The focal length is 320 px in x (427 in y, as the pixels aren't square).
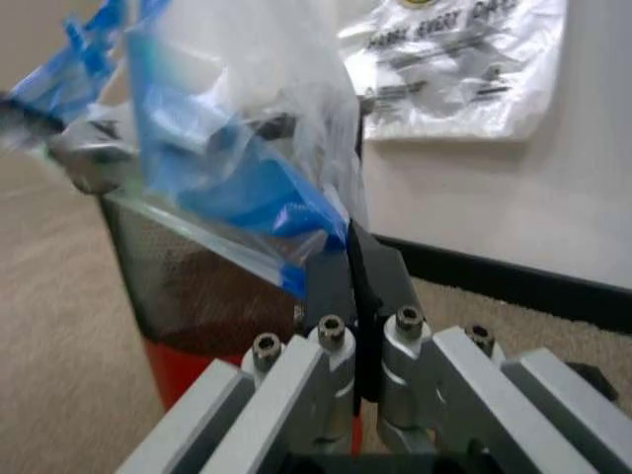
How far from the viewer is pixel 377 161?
59.5 centimetres

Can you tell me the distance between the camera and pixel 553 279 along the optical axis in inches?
17.84

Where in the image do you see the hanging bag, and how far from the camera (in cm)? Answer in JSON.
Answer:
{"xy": [463, 69], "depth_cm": 42.3}

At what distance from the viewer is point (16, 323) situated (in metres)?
0.622

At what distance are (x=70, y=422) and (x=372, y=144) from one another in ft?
1.823

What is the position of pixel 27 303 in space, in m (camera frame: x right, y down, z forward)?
(-0.620, 0.104, 0.685)

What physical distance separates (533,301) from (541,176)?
0.464ft

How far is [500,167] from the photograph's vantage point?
465mm

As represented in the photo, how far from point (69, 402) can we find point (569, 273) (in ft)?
2.318

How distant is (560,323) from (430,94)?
1.003ft

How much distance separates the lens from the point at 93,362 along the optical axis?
1.639ft

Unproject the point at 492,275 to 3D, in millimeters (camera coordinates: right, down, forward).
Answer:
(284, 42, 505)

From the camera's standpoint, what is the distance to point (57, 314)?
0.634 meters

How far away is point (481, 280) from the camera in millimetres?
517

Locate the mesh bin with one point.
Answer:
(197, 286)

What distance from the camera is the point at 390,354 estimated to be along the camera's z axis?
86 millimetres

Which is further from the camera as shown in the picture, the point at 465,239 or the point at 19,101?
the point at 465,239

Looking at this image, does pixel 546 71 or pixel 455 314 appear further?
pixel 455 314
